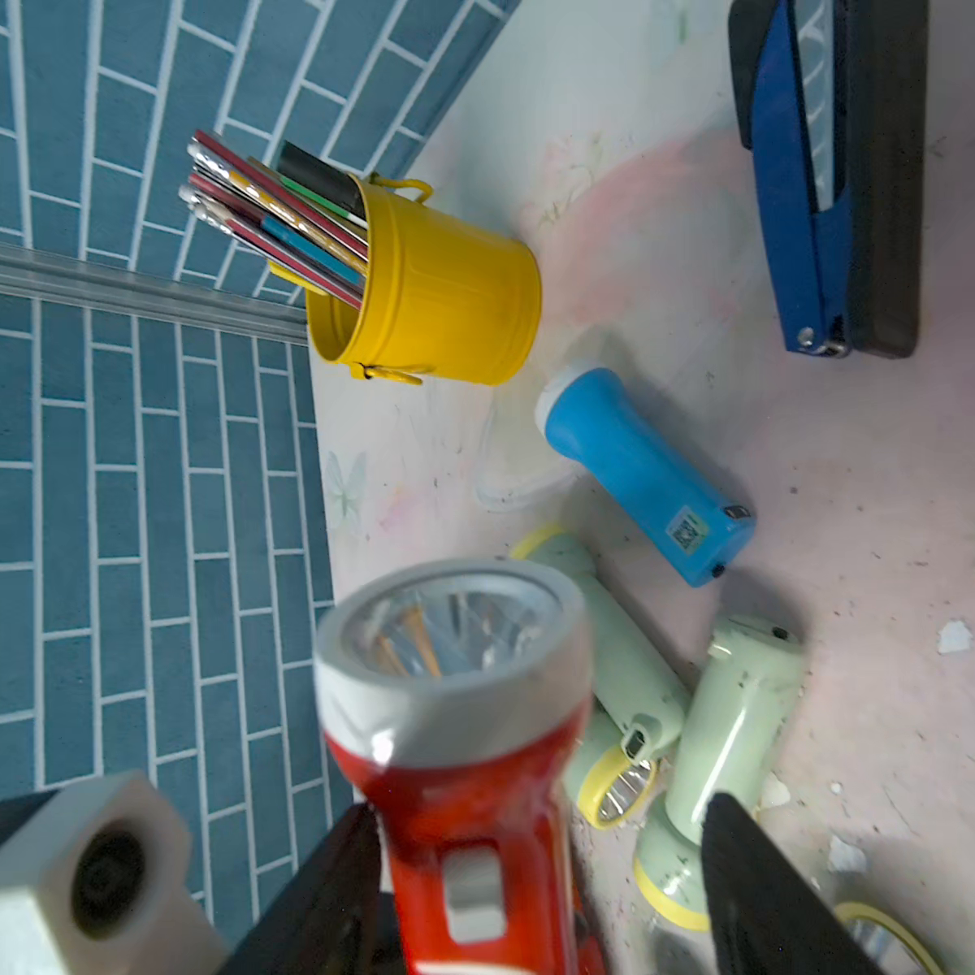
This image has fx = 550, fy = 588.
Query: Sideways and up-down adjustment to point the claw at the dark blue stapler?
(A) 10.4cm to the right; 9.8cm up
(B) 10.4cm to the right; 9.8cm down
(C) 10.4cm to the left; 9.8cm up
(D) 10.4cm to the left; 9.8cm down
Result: (A)
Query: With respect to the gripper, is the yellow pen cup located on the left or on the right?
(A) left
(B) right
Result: (A)
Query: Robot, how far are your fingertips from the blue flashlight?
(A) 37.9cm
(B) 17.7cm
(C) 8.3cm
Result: (B)
